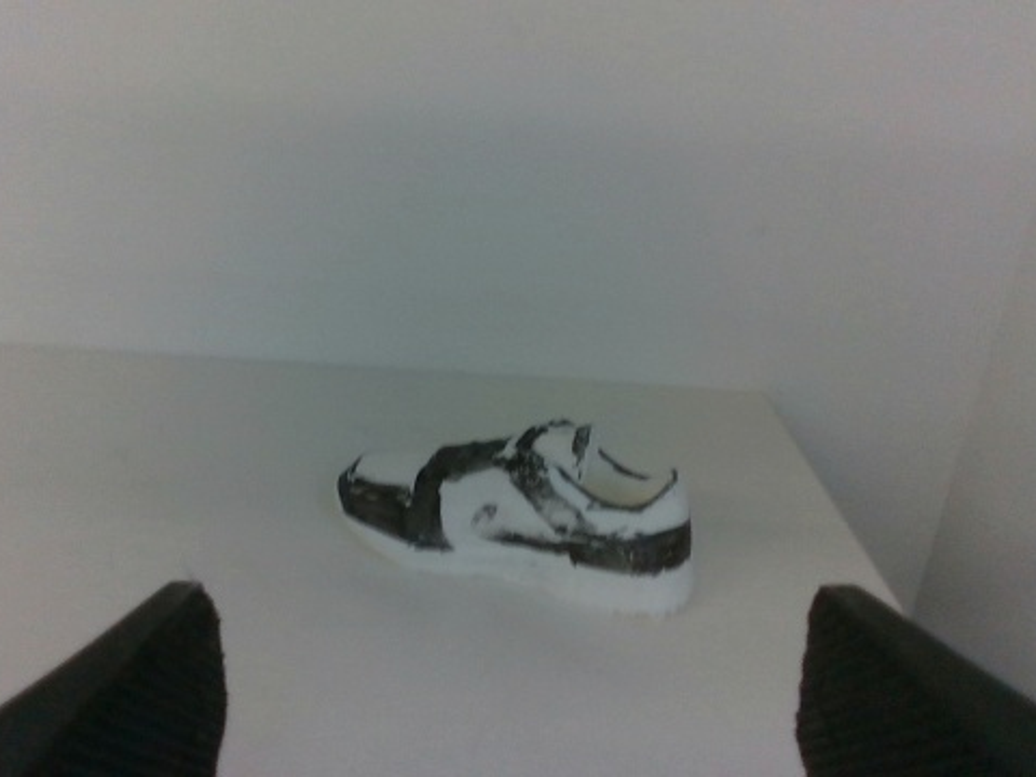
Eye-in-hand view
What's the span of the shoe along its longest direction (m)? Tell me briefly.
The length of the shoe is about 0.164 m.
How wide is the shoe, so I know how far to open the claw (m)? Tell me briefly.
The physical width of the shoe comes out to 0.075 m.
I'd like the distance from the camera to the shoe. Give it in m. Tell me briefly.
The shoe has a depth from the camera of 0.422 m.
